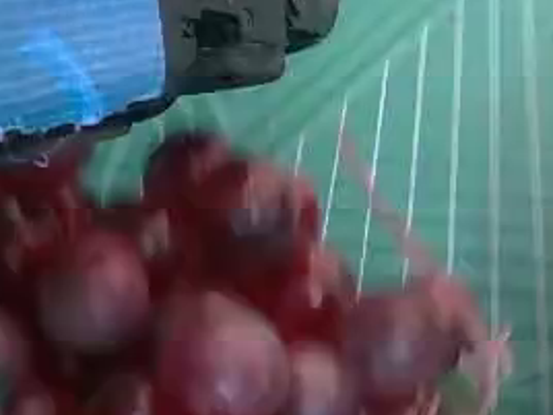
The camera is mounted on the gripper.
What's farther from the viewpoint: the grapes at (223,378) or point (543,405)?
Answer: The more distant is point (543,405).
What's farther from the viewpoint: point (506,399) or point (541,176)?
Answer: The more distant is point (541,176).
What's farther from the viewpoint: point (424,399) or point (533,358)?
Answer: The more distant is point (533,358).
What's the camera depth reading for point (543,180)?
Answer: 22 centimeters from the camera.
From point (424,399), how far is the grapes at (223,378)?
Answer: Estimated: 4 centimeters.
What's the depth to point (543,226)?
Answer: About 20 centimeters from the camera.
